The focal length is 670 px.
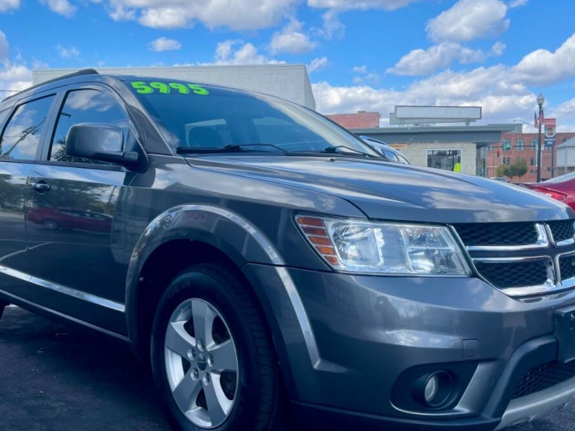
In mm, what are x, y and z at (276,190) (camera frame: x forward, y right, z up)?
(2618, -44, 97)

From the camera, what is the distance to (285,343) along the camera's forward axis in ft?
7.98

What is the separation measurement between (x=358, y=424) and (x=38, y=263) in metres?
2.37

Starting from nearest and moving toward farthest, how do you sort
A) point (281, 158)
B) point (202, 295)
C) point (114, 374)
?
point (202, 295) → point (281, 158) → point (114, 374)

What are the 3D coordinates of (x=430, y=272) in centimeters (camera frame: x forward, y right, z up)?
(239, 51, -20)

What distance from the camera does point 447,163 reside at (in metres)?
32.9

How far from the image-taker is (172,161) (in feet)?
10.3

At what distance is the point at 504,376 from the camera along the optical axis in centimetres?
236

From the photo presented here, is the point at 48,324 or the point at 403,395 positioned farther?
the point at 48,324

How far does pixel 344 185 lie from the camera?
2.65 meters

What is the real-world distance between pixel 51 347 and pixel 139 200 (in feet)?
6.78

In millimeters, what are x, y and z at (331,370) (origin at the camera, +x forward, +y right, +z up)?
(2371, 155, -546)

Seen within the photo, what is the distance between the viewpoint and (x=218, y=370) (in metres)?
2.73

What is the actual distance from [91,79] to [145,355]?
1.67 m

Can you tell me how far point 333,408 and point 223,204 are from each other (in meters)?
0.92

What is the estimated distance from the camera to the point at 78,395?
367cm

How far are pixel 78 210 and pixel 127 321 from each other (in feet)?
2.37

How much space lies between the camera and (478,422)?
2.33m

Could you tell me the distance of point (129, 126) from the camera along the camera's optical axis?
3.40m

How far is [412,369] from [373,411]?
0.68 feet

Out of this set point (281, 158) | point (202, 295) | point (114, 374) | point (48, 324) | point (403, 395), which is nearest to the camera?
point (403, 395)

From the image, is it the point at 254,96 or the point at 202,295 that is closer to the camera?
the point at 202,295

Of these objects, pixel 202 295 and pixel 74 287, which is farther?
pixel 74 287
